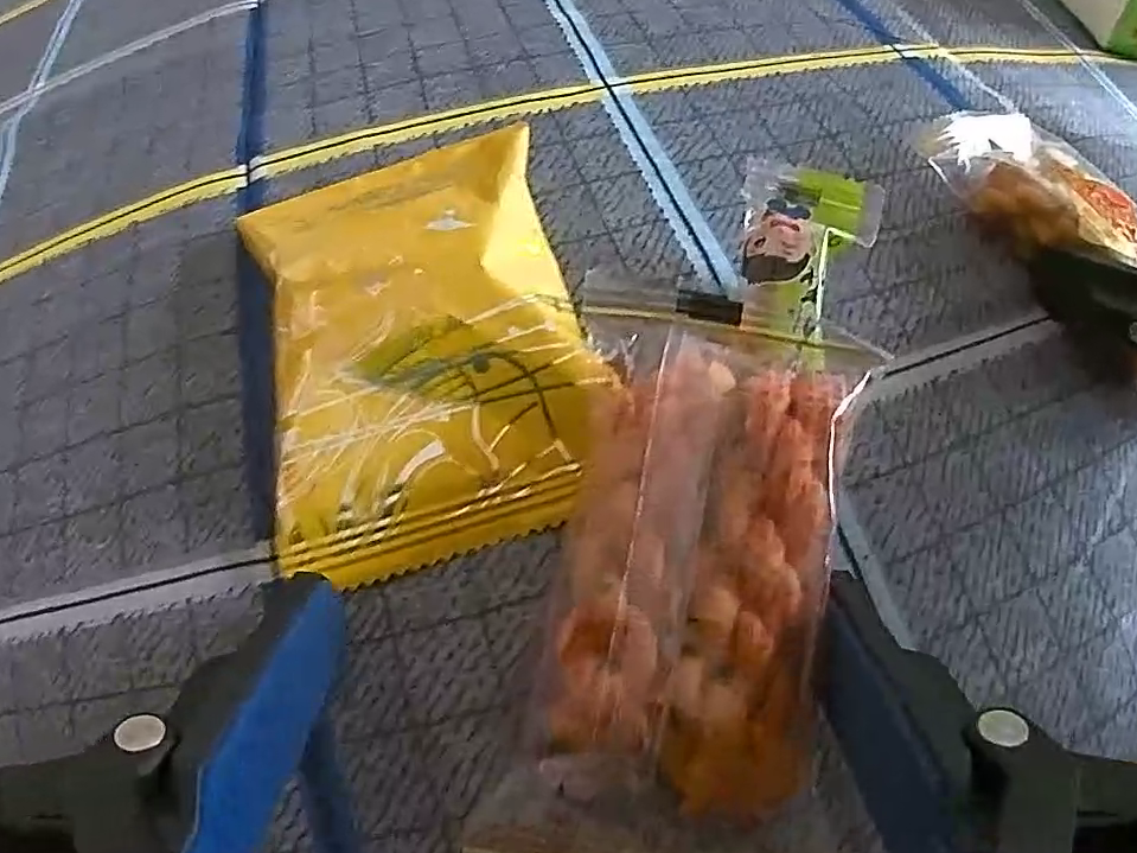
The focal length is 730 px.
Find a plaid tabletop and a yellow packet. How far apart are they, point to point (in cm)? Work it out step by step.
Plaid tabletop: at (103, 174), depth ~ 18.6 cm
Yellow packet: at (411, 355), depth ~ 13.3 cm
Gap in the image plane ~ 13.1 cm
Depth gap = 18.6 - 13.3 = 5.3 cm
Straight-line distance = sqrt(gap in the image plane**2 + depth gap**2) = sqrt(13.1**2 + 5.3**2) = 14.1 cm
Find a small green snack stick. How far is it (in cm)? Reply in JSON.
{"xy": [799, 265], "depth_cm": 14.0}
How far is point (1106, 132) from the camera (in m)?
0.20
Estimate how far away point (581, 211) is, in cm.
17.2
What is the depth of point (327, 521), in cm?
12.4
